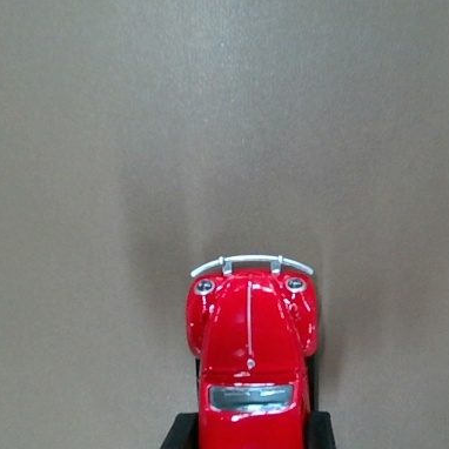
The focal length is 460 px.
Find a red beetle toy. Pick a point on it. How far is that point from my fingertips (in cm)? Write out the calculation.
Where the fingertips would meet: at (253, 438), depth: about 16.4 cm
Red beetle toy: at (253, 313), depth: about 14.3 cm
Ahead = object depth - fingertip depth = 14.3 - 16.4 = -2.1 cm
Right of the fingertips: about 0.1 cm
Down from the fingertips: about -4.7 cm
Total distance = sqrt(ahead^2 + right^2 + down^2) = sqrt((-2.1)^2 + 0.1^2 + (-4.7)^2) = 5.1 cm
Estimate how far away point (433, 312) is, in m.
0.171
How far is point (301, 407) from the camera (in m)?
0.144
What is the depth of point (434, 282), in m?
0.169
